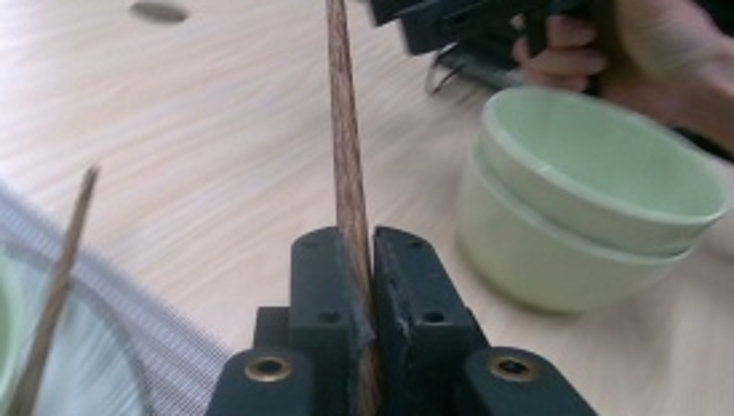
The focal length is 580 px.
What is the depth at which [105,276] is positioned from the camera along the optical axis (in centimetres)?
24.8

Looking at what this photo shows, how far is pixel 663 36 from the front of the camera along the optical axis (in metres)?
0.329

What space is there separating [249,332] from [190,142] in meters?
0.153

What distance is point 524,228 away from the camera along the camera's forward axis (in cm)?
27.6

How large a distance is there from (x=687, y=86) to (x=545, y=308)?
15.3 cm

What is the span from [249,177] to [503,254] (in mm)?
151

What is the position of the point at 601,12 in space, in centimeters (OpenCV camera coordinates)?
(12.9, -10.8, 34.3)

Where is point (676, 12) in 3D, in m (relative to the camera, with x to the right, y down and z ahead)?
(0.158, -0.101, 0.323)

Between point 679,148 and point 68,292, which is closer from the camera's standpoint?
point 68,292

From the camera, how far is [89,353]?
0.613 ft

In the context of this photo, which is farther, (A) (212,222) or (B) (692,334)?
(B) (692,334)

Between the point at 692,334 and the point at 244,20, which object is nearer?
the point at 692,334

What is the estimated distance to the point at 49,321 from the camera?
182 millimetres

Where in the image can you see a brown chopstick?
(342,121)

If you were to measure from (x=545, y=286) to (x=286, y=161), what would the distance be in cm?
17.2

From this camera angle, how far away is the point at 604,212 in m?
0.257

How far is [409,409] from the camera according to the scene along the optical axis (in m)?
0.079

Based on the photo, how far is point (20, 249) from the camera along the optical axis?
0.245m
